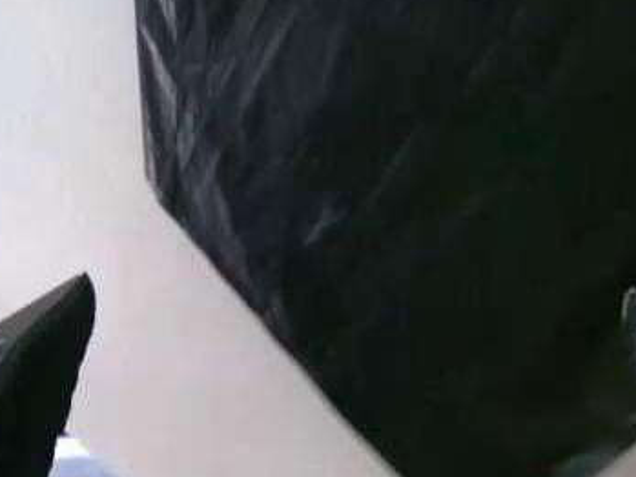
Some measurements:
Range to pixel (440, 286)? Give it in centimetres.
43.2
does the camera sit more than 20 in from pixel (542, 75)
No
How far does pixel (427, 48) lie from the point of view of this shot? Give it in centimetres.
36.8
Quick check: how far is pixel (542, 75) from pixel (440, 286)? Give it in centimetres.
13.1
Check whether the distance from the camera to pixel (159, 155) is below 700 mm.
Yes
